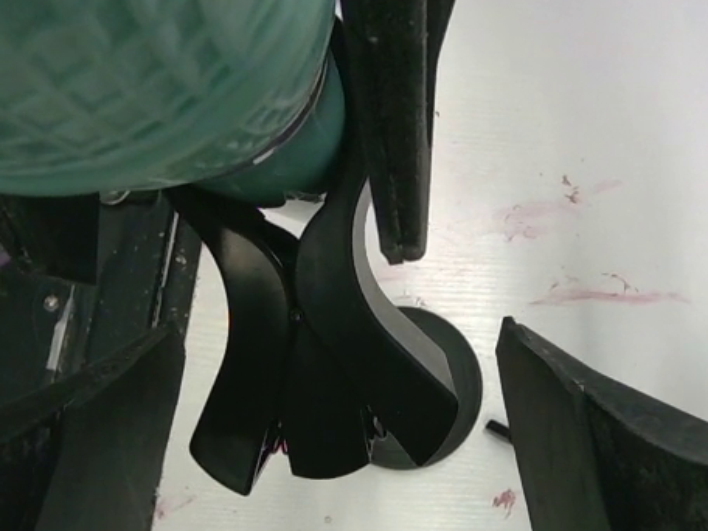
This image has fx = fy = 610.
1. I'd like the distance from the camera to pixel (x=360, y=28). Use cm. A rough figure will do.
7
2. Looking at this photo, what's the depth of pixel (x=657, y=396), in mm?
418
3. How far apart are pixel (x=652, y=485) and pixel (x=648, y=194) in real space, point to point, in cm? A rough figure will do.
45
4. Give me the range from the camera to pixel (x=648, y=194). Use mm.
466
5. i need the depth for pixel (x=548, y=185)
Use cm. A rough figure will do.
47
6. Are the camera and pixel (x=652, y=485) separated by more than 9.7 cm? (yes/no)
no
